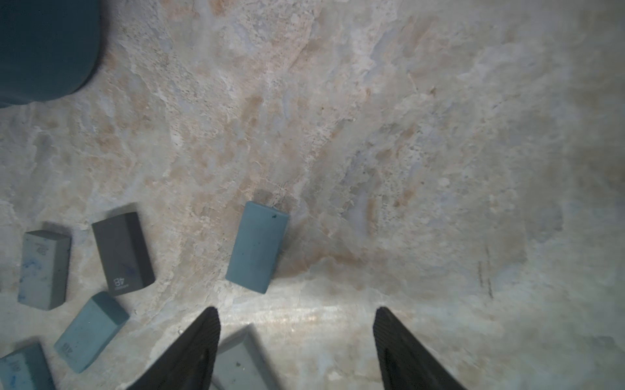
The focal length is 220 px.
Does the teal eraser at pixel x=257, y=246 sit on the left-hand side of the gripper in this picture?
yes
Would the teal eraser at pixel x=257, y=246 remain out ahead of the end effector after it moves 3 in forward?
no
